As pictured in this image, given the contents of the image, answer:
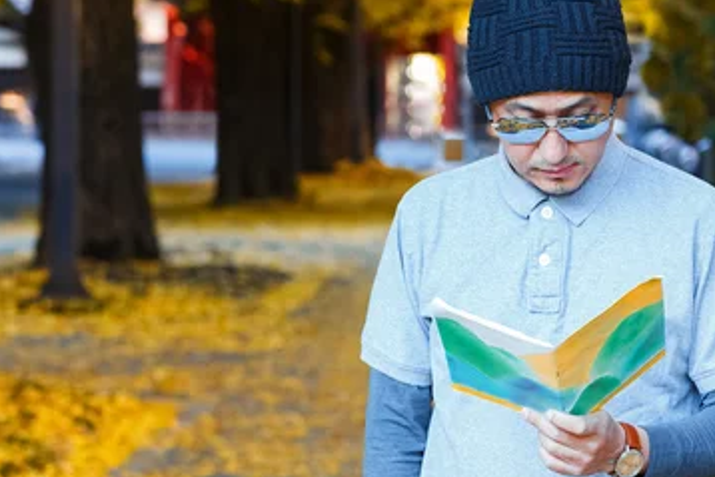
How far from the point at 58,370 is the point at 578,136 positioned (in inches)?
424

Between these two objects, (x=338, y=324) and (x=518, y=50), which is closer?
(x=518, y=50)

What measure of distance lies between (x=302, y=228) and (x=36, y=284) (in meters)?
10.5

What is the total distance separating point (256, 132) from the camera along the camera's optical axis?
34.8 metres

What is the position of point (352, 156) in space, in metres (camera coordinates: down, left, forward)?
(-1.69, 0.10, 49.94)

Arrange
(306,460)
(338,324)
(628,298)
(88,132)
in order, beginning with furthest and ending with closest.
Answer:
(88,132)
(338,324)
(306,460)
(628,298)

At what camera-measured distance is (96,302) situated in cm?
1759

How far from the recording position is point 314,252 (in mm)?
25077

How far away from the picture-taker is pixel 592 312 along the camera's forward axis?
122 inches

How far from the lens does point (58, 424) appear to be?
36.0ft

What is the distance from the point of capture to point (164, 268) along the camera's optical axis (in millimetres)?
20737

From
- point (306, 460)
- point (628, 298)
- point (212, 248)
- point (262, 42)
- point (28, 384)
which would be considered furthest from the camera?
point (262, 42)

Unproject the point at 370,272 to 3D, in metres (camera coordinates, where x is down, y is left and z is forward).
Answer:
(0.31, -0.12, 22.37)

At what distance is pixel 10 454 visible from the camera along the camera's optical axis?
10.0 m

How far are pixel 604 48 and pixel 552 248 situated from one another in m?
0.26

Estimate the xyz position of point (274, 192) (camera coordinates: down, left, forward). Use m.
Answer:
(-0.67, 1.20, 35.17)

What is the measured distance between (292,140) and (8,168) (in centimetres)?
2121

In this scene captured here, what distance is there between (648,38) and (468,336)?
38986 mm

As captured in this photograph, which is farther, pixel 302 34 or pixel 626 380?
pixel 302 34

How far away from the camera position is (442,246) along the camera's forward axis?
3.21m

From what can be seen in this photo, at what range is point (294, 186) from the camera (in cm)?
3556

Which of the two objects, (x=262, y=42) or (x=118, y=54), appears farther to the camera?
(x=262, y=42)

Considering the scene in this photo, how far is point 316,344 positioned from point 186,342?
829 millimetres
